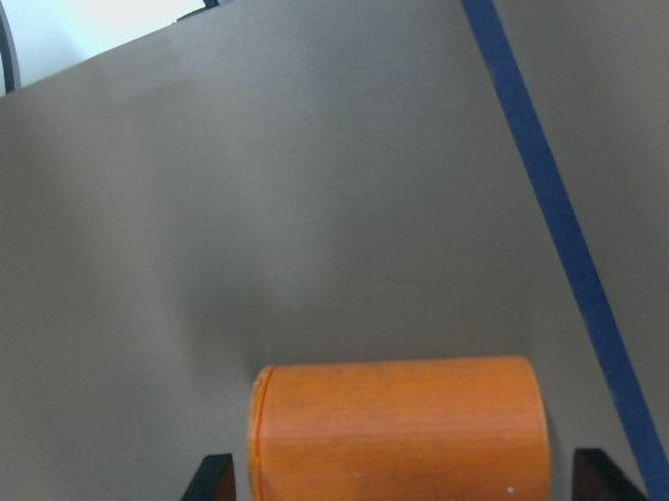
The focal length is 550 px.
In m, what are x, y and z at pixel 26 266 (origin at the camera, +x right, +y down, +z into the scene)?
(-0.112, 0.006, 0.206)

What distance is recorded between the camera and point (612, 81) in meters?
0.185

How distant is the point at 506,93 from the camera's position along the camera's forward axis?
189mm

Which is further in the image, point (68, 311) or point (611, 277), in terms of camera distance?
point (68, 311)

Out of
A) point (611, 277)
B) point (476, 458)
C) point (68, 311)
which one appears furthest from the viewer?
point (68, 311)

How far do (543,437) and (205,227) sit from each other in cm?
12.9

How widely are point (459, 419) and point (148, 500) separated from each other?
0.395ft

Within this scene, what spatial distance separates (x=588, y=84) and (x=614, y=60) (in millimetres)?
12

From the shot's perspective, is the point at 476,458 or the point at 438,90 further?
the point at 438,90

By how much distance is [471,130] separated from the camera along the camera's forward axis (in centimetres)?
19.0

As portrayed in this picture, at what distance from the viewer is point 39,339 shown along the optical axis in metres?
0.205

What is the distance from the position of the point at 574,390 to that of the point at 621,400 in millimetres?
16

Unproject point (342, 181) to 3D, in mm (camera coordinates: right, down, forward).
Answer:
(3, -24, 195)

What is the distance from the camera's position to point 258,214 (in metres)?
0.197

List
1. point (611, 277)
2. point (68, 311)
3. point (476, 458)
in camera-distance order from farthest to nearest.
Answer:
point (68, 311)
point (611, 277)
point (476, 458)

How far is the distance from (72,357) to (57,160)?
72 millimetres

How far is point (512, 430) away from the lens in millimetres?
146

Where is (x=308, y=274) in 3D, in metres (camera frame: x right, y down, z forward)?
(-0.009, 0.009, 0.195)

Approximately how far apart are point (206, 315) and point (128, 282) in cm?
3.1

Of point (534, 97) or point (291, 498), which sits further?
point (534, 97)

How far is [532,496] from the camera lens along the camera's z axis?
0.145m

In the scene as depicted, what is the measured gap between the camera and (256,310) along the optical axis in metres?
0.197

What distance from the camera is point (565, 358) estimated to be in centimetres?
18.4
